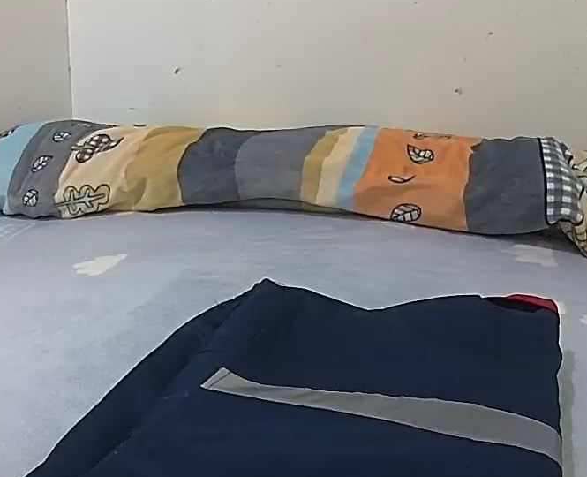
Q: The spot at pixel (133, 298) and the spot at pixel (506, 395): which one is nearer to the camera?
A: The spot at pixel (506, 395).
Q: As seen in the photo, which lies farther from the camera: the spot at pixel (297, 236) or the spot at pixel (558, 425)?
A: The spot at pixel (297, 236).
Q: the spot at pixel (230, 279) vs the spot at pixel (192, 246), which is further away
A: The spot at pixel (192, 246).
